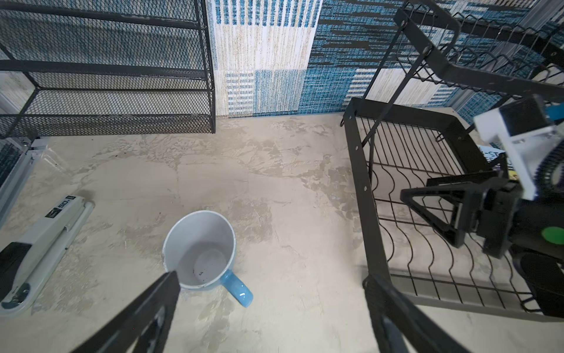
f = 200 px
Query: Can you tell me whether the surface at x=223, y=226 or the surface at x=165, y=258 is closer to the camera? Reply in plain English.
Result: Between the surface at x=223, y=226 and the surface at x=165, y=258, the one more in the foreground is the surface at x=165, y=258.
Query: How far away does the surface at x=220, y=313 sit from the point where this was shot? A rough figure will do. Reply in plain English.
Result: The camera is separated from the surface at x=220, y=313 by 277 mm.
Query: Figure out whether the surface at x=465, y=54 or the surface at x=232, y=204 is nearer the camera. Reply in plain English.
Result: Comparing the surface at x=232, y=204 and the surface at x=465, y=54, the smaller distance from the camera belongs to the surface at x=232, y=204.
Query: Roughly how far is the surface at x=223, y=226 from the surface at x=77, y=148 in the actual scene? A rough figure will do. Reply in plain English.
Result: Measured point to point, the surface at x=223, y=226 and the surface at x=77, y=148 are 383 mm apart.
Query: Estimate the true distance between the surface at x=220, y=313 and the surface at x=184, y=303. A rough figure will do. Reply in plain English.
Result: The straight-line distance between the surface at x=220, y=313 and the surface at x=184, y=303 is 52 mm.
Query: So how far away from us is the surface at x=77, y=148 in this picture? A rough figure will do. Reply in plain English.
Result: The z-distance from the camera to the surface at x=77, y=148 is 406 mm.
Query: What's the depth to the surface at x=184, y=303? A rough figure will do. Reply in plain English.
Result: Relative to the camera, the surface at x=184, y=303 sits at a depth of 279 mm.
